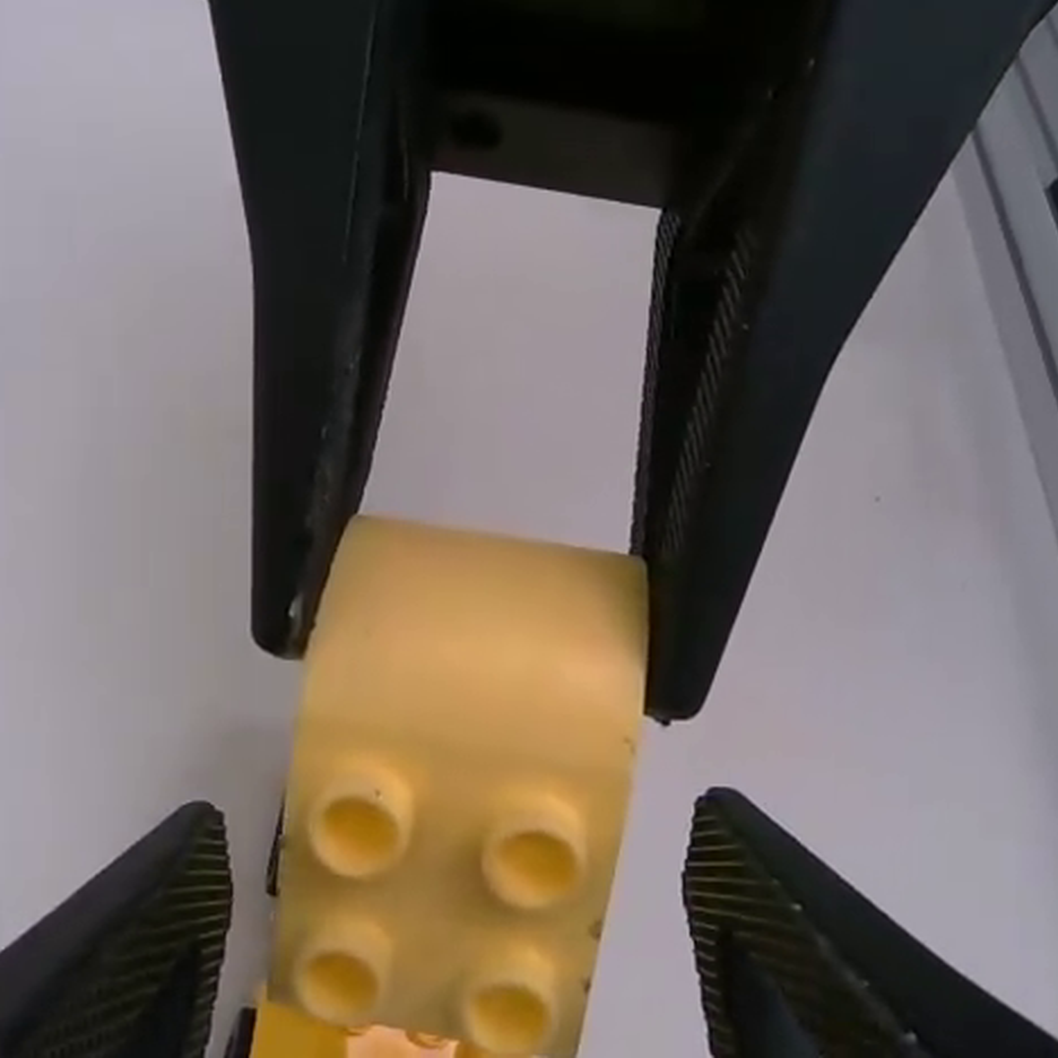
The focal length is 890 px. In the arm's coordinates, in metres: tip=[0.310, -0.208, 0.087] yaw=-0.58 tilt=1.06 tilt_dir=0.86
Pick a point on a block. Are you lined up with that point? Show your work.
Block: at (462, 767)
Where the gripper would land if lowered vertically: (462, 844)
Gap right in the picture ≈ -0.005 m
Gap up in the picture ≈ 0.002 m
Picture right, in the arm's axes = (cos(yaw), sin(yaw)) = (cos(-0.58), sin(-0.58)) = (0.836, -0.548)
Picture up, in the arm's axes = (-sin(yaw), cos(yaw)) = (0.548, 0.836)
Move = gap right · picture right + gap up · picture up = -0.005 · (0.836, -0.548) + 0.002 · (0.548, 0.836) = (-0.003, 0.004) m
Target = tip + move = (0.310, -0.208) + (-0.003, 0.004) = (0.307, -0.204) m
Distance to move = √((-0.003)² + 0.004²) = 0.005 m
Lined up (within 0.02 m)? 0.005 < 0.02, so yes
